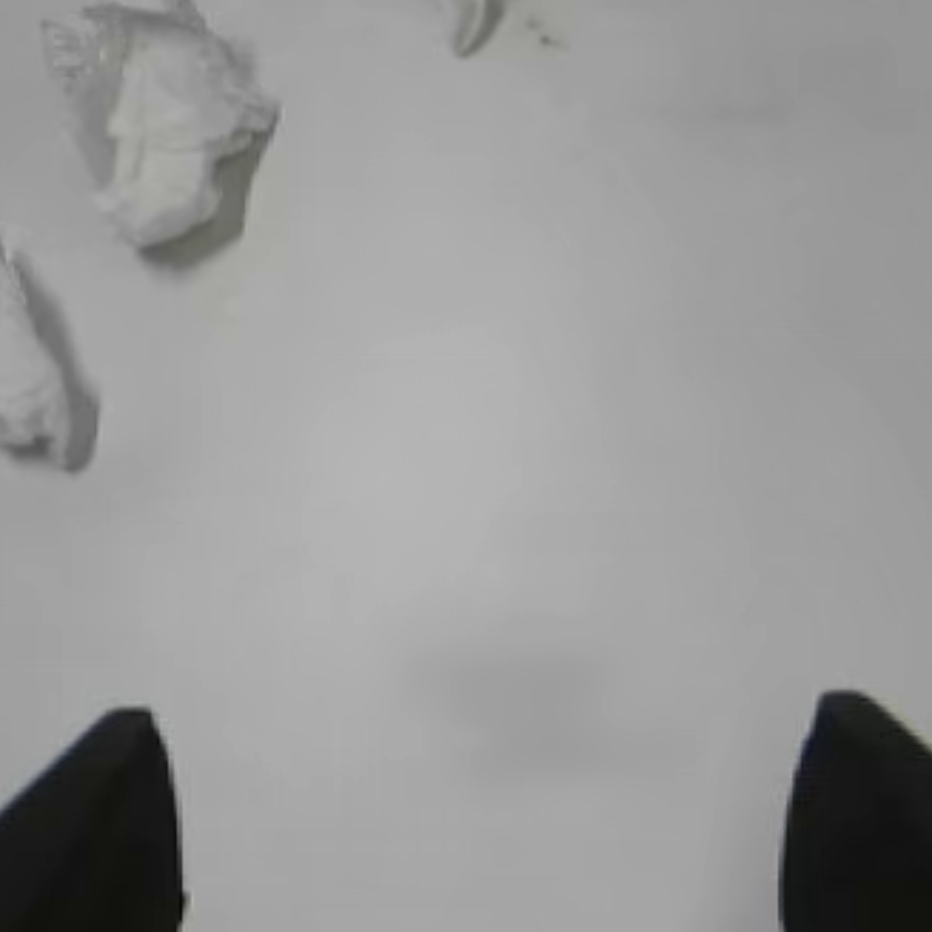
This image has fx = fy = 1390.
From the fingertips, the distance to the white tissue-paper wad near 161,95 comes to 10.3 in.
